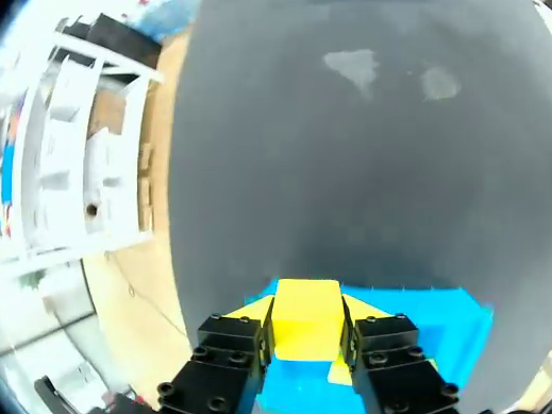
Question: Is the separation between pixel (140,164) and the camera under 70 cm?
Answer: no

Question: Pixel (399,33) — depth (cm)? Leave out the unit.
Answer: 17.8

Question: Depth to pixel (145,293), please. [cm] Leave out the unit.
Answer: 142.1

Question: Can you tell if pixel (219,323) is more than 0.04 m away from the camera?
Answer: yes

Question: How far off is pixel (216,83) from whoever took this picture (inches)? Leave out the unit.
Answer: 10.4

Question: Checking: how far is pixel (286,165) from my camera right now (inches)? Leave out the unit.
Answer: 9.3

